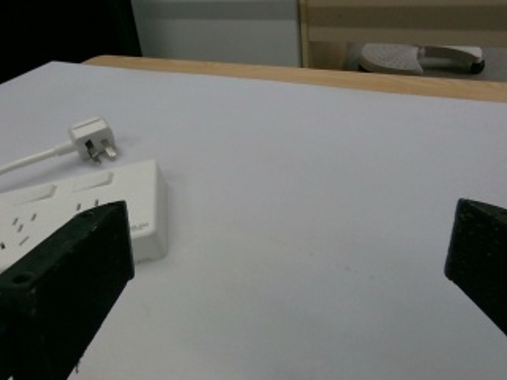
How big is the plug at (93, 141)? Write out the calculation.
Real size ≈ 4.1 cm
Endpoints: (86, 120), (100, 162)
Apparent size = √((100 - 86)² + (162 - 120)²) = 44 px
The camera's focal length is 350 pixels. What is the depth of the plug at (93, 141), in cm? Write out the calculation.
Distance = focal length × real size / apparent size = 350 × 4.1 / 44 = 32.6 cm
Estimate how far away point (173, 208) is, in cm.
26.4
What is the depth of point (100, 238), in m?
0.080
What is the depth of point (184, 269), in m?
0.217
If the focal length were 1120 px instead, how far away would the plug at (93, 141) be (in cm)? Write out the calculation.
Distance = focal length × real size / apparent size = 1120 × 4.1 / 44 = 104.4 cm
